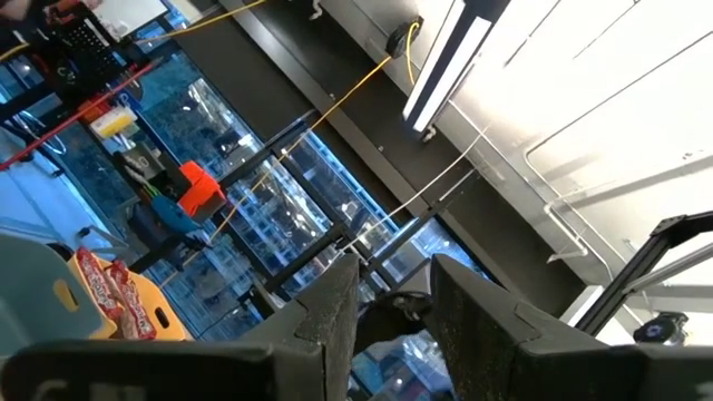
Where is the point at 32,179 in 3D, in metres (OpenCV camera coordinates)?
(-2.609, -0.194, 2.845)

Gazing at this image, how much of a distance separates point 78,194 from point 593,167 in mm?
4435

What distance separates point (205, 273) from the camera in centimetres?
338.6

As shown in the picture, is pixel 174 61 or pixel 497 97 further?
pixel 174 61

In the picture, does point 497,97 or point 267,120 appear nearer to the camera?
point 497,97

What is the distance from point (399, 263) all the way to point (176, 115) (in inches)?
104.57

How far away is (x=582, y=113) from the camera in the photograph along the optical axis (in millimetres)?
2489

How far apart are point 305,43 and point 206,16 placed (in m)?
1.03

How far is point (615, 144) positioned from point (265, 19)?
11.061 ft

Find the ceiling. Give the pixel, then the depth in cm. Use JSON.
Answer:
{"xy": [602, 100], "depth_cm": 232.0}

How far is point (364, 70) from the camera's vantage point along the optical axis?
12.429ft

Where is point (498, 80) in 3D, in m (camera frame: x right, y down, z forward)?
(1.091, -0.972, 2.826)

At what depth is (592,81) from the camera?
2294 millimetres

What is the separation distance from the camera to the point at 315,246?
1.50 m

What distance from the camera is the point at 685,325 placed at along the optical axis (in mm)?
3065

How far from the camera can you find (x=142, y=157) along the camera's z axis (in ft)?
7.24

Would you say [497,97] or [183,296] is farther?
[183,296]

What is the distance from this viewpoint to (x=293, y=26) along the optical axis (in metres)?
3.75
